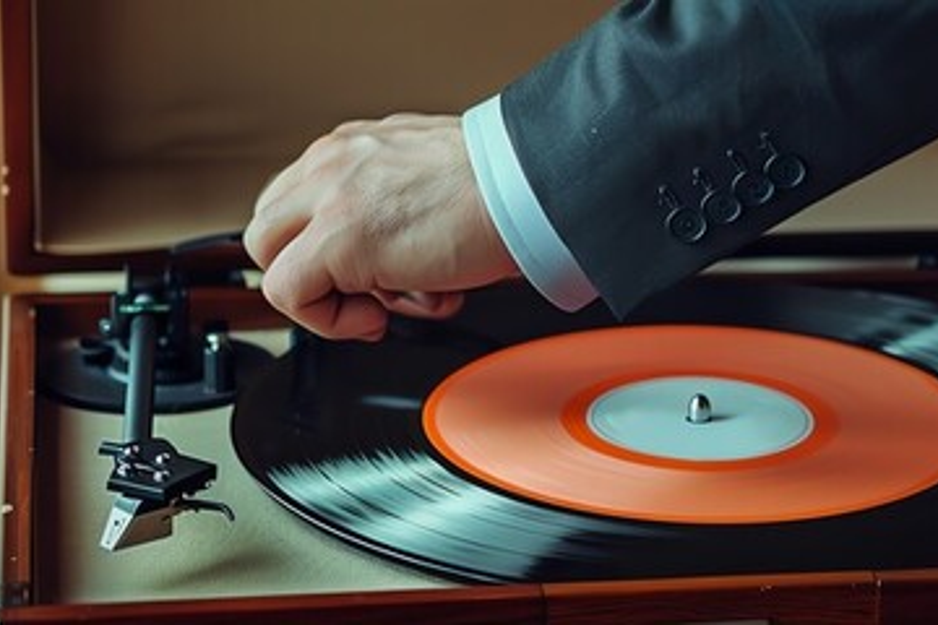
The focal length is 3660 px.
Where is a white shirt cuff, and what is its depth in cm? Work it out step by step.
Pixel: (522, 212)
Endpoints: (470, 110), (571, 311)
Size in the image = sqrt((571 - 470)^2 + (311 - 110)^2) = 225 px
Actual size ≈ 7.5 cm
Depth = focal length * actual size / size in the image = 3660 * 7.5 / 225 = 122.0 cm
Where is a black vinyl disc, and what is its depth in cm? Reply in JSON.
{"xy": [514, 537], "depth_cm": 120.5}
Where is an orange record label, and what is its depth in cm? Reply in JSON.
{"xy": [710, 451], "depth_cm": 131.0}
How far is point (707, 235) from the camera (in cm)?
121.1
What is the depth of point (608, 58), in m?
1.197
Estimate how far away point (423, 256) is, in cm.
124.1
